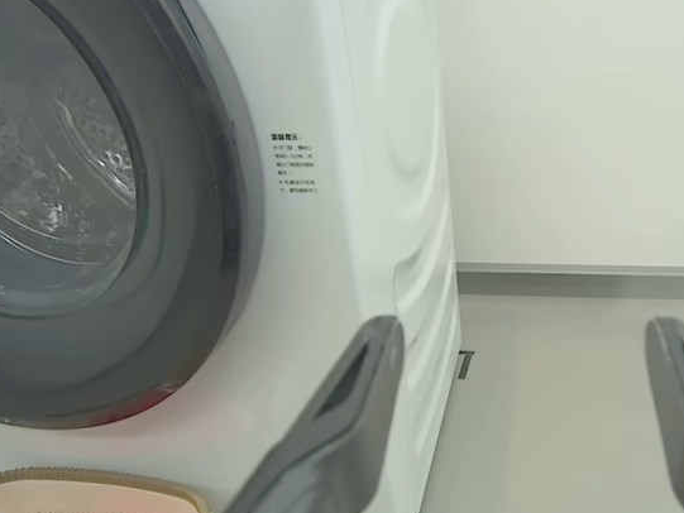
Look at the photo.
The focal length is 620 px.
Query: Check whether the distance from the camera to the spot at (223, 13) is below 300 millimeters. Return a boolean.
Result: False
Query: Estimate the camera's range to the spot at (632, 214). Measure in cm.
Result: About 100.9 centimeters.
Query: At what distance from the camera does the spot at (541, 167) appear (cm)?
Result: The camera is 103.7 centimeters from the spot at (541, 167).
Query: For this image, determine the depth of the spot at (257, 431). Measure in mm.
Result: The camera is 600 millimeters from the spot at (257, 431).
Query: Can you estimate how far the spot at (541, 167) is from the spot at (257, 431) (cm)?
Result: I get 67.8 centimeters.
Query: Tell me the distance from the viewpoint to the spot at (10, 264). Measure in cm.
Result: That's 63.3 centimeters.
